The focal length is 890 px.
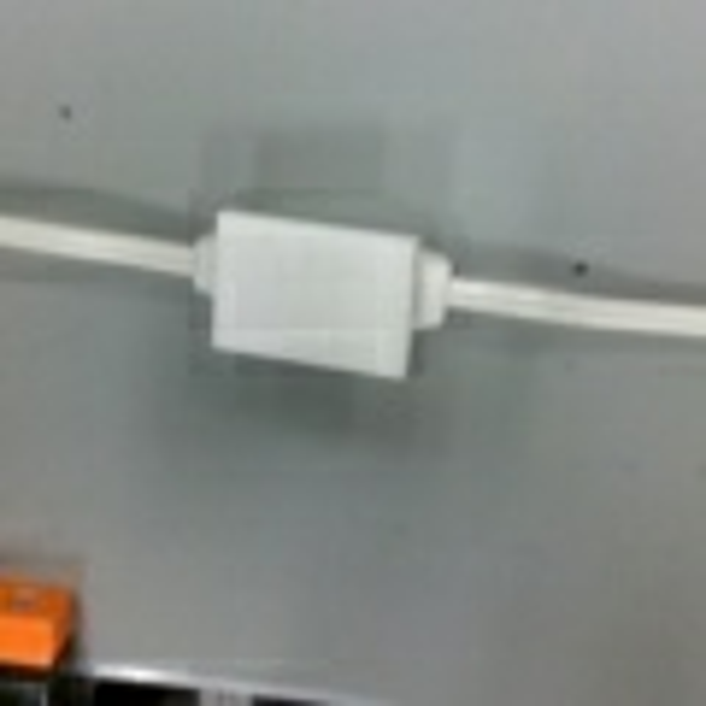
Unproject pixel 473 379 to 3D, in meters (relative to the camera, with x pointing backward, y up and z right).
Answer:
(-0.222, 0.000, 0.023)

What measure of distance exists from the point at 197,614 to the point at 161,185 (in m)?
0.115

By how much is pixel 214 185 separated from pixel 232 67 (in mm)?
26

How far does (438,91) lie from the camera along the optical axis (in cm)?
19.9

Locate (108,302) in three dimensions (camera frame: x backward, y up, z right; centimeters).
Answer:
(-21.8, 1.9, -6.6)

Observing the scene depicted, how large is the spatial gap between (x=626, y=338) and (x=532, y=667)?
0.312 feet

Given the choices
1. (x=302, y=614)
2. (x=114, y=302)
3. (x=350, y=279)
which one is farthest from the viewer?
(x=302, y=614)

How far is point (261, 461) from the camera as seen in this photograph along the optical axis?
0.229m

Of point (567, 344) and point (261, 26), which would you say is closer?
point (261, 26)

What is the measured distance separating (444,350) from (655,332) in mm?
50

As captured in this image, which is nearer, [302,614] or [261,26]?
[261,26]

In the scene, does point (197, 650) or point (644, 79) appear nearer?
point (644, 79)

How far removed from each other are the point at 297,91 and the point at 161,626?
0.478 feet

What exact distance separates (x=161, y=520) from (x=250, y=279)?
0.265ft

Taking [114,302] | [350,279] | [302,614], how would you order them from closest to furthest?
[350,279] → [114,302] → [302,614]

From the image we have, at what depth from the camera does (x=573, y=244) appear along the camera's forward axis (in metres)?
0.210

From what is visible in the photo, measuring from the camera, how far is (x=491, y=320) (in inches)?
8.53

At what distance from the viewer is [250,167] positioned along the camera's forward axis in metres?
0.205

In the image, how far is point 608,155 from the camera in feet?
0.668

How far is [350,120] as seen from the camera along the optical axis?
7.94 inches

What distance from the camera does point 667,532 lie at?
0.761 feet

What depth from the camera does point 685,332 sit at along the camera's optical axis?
8.23 inches

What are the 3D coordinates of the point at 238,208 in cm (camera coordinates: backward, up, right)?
(-20.9, 4.0, -3.3)
